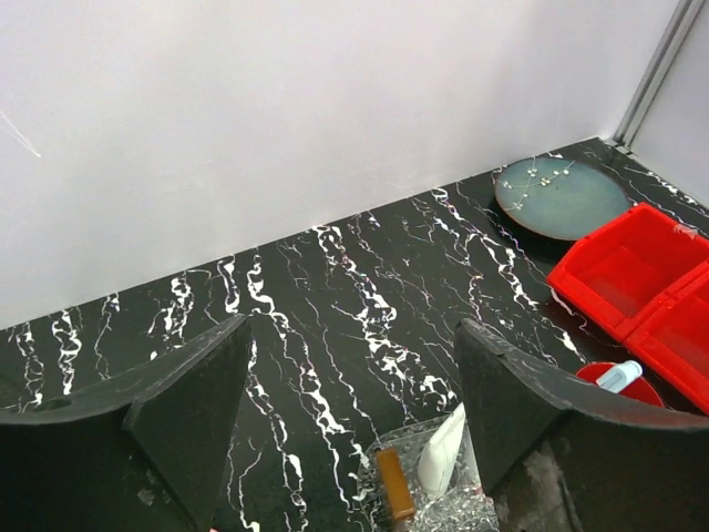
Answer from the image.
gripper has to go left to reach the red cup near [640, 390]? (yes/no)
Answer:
No.
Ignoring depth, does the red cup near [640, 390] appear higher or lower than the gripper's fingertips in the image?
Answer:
Lower.
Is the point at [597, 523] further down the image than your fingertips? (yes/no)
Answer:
Yes.
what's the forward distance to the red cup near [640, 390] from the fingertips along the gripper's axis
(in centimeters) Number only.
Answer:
10.5
